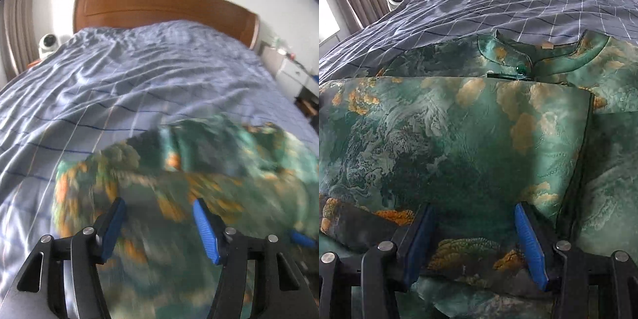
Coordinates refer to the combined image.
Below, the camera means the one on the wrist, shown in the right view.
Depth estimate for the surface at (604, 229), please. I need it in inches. ~3.3 inches.
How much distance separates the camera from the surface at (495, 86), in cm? ~13.0 centimetres.
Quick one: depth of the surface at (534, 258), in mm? ~75 millimetres.
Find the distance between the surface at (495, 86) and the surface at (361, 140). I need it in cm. ~10.7 centimetres.
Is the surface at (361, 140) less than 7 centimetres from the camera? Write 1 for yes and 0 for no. 0
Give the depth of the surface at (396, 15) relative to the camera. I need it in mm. ~803 millimetres.
